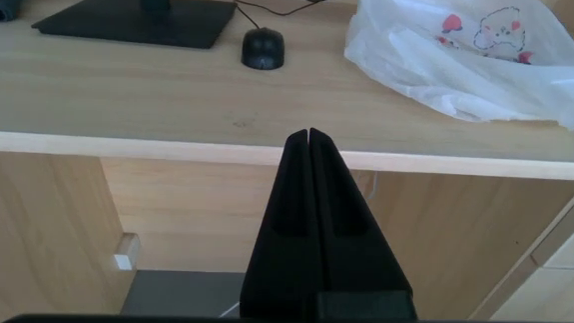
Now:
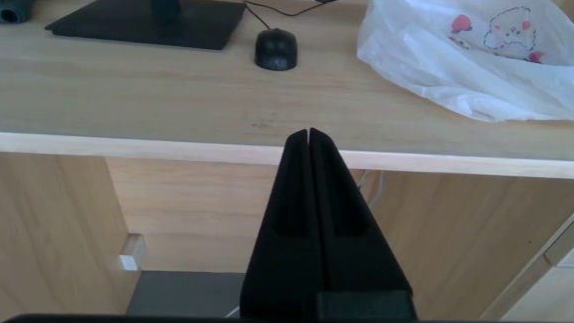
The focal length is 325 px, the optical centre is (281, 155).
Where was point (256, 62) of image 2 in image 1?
[242, 61]
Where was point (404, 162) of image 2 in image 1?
[385, 162]
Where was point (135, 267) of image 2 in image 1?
[130, 266]
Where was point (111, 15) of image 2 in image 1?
[100, 14]
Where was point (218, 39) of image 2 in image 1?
[206, 38]
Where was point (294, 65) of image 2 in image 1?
[281, 64]
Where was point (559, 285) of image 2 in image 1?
[546, 286]
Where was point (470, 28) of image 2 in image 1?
[460, 28]
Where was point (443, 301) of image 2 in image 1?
[434, 301]
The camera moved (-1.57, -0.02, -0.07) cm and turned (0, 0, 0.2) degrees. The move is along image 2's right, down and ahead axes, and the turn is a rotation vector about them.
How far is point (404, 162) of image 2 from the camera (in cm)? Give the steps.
Match in image 1: (385, 162)
Lens distortion: small
Without the rotation = (385, 162) rotated by (0, 0, -0.2) degrees = (385, 162)
Disparity in x = 385 - 404 = -19 px
Pixels from centre = 385 - 281 = 104 px
Depth = (focal length · move right - pixels from centre · move ahead) / disparity = (325 · (-1.57) - 104 · (-0.07)) / (-19) = (-510.25 - (-7.28)) / (-19) = -502.97 / (-19) = 26.5 cm
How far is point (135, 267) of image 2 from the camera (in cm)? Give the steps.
Match in image 1: (130, 266)
Lens distortion: small
Without the rotation = (130, 266) rotated by (0, 0, -0.2) degrees = (130, 267)
Disparity in x = 130 - 135 = -5 px, too small to triangulate
Estimated depth ≈ 100.2 cm
